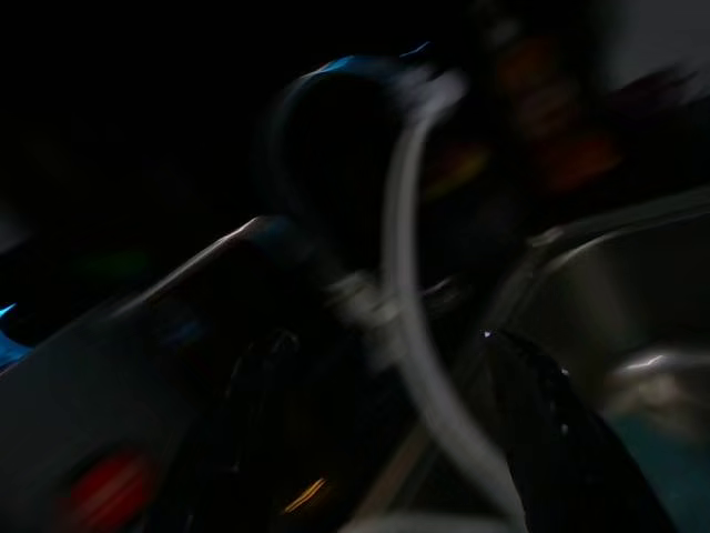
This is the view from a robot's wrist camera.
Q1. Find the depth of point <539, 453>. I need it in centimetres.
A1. 7.7

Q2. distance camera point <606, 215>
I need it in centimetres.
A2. 55.6

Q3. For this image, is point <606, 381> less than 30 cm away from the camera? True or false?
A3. False

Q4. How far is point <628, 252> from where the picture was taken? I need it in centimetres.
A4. 53.2

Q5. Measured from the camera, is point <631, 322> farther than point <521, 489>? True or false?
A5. True

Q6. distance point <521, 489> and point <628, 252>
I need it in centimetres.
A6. 53.7

